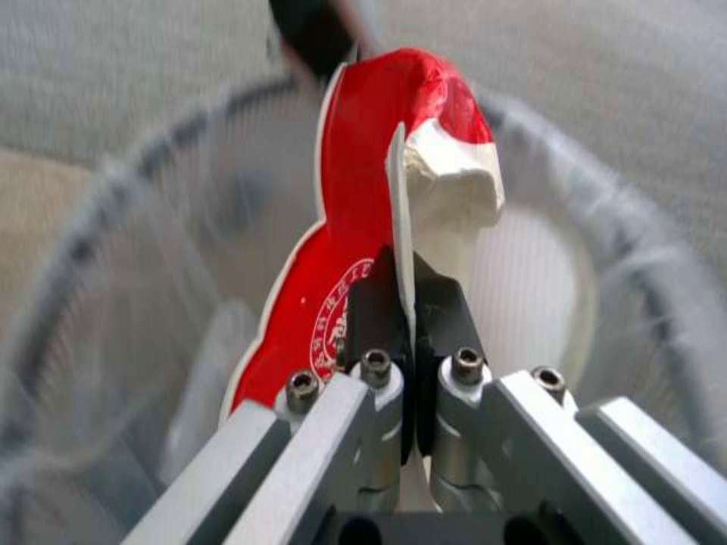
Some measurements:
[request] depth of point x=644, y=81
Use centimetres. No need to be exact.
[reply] About 118 centimetres
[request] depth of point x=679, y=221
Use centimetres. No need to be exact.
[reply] About 83 centimetres
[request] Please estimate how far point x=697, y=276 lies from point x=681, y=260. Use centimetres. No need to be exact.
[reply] About 4 centimetres
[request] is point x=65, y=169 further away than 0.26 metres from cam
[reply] Yep
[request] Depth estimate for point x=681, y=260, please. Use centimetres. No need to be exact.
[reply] About 76 centimetres
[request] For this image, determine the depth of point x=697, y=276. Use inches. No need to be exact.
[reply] About 29 inches
